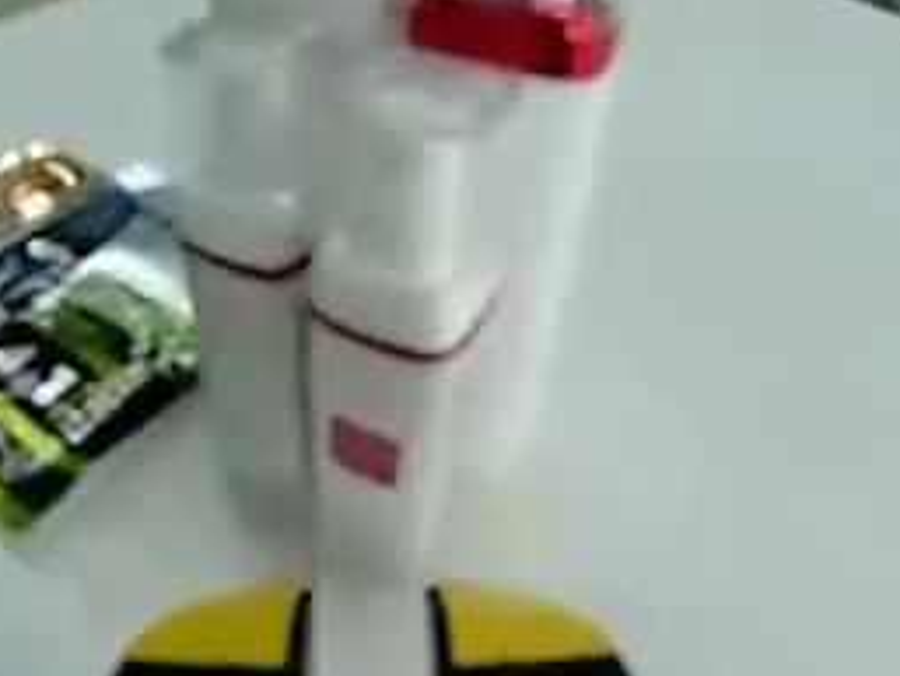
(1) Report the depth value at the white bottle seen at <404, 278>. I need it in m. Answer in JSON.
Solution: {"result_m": 0.116}
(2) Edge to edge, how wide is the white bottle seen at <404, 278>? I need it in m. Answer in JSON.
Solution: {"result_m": 0.029}
